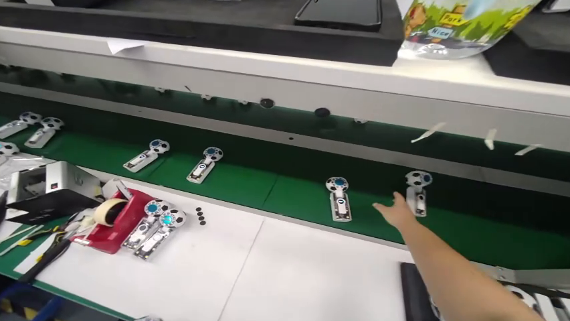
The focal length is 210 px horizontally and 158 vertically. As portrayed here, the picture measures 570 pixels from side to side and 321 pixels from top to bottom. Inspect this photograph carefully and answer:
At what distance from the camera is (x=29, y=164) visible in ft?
2.104

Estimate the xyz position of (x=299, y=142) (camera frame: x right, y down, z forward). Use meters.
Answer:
(0.053, -0.092, 0.841)

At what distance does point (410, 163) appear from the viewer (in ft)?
2.667

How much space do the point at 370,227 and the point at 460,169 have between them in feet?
1.570

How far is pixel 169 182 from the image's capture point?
674 mm

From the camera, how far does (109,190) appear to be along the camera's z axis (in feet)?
2.018

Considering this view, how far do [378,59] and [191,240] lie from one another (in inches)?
23.75

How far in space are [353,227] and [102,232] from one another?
0.660 m

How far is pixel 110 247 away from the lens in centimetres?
46.2

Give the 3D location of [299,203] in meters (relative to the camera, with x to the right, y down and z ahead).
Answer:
(0.042, 0.174, 0.638)

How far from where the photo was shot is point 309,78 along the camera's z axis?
0.202m

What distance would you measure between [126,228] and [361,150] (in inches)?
32.35

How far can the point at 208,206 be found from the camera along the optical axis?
600 millimetres

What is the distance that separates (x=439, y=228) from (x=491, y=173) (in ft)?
1.287

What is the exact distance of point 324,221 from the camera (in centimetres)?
59.5

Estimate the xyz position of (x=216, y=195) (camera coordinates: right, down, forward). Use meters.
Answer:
(-0.219, 0.146, 0.643)

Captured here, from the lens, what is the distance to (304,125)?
118.2 centimetres

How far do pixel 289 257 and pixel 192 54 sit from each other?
0.554 metres
